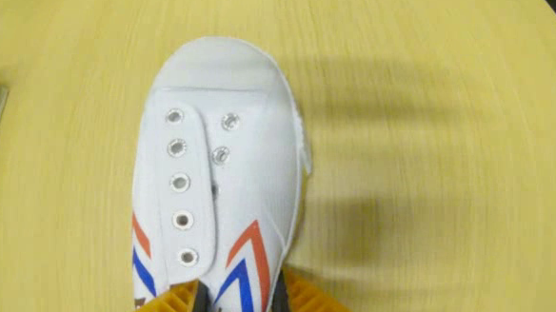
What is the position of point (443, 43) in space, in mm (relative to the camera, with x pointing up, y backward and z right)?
(102, -209, 134)

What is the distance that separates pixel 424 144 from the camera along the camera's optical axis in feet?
0.626

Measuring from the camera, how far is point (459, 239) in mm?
174

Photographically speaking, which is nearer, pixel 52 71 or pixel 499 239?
pixel 499 239

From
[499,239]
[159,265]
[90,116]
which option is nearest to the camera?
[159,265]

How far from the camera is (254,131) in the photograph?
0.485ft

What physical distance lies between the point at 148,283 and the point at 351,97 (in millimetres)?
177

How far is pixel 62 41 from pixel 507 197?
42.2 cm

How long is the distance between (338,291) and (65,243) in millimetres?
202

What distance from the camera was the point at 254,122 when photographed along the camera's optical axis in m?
0.149

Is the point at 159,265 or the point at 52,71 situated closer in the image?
the point at 159,265

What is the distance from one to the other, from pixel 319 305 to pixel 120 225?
0.148 metres

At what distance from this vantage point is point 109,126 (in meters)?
0.211

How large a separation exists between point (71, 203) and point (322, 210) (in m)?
0.183

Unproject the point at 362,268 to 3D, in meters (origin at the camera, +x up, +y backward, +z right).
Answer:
(-0.078, -0.174, 0.053)

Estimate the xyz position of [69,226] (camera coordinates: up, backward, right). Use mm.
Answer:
(-62, -193, -156)

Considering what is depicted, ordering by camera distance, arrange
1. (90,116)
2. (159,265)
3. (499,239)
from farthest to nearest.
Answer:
(90,116) → (499,239) → (159,265)

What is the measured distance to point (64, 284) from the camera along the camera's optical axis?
0.181 m

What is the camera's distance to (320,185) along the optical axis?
0.190 metres

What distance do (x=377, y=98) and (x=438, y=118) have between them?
0.151ft

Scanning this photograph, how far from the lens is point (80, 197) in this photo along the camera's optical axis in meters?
0.199

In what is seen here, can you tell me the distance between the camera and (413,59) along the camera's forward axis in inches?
8.13
